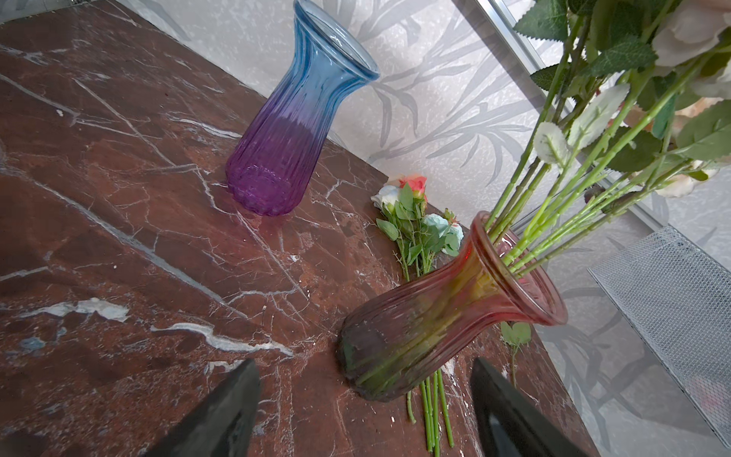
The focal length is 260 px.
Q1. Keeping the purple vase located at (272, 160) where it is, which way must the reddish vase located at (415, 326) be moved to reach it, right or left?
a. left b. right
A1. a. left

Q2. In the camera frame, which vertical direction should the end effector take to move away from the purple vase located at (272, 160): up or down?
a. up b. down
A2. b. down

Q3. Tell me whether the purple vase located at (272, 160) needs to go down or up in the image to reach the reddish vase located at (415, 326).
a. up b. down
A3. b. down

